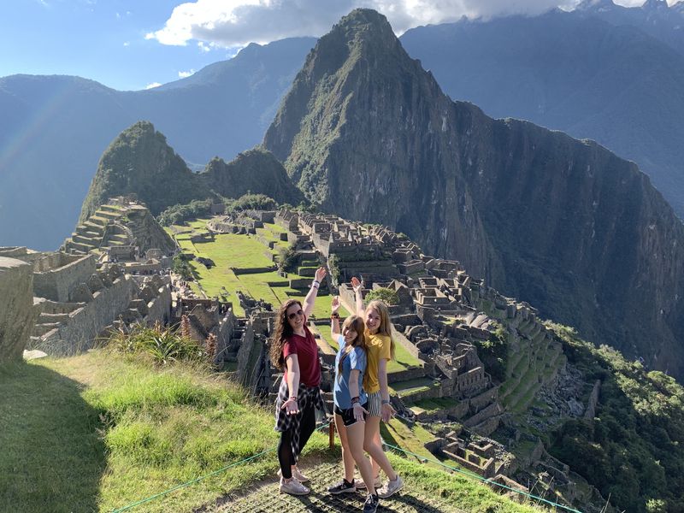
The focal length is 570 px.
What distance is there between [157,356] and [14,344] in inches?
81.3

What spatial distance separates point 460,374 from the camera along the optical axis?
25.5m

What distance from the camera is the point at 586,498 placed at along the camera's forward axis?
2180 cm

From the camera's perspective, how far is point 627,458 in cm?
2739

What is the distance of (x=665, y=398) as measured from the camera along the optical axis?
39.9 metres

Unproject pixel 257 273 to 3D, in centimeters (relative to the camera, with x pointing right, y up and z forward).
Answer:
(-584, -116, 3922)

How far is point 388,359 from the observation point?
5398 mm

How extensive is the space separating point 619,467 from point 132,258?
91.2 feet

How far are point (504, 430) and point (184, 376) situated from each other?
20.7 metres

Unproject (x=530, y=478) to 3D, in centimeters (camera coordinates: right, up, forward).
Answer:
(668, -786, 2003)

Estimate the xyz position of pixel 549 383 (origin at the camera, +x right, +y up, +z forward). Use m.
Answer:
(12.36, -7.57, 33.72)

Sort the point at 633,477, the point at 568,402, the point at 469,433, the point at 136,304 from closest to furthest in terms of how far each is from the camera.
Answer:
the point at 136,304 < the point at 469,433 < the point at 633,477 < the point at 568,402

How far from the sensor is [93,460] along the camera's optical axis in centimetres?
564

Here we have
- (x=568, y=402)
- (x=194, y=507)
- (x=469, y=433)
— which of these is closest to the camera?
(x=194, y=507)

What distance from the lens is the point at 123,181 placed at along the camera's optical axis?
75812 millimetres

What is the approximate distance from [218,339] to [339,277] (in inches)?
913

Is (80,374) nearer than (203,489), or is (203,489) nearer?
(203,489)

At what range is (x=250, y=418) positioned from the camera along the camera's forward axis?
22.8 feet

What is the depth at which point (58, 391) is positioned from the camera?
6926mm

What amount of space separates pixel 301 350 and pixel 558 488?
19264mm

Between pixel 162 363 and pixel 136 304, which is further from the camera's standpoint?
pixel 136 304

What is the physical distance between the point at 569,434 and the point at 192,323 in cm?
1973

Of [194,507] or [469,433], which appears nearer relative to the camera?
[194,507]
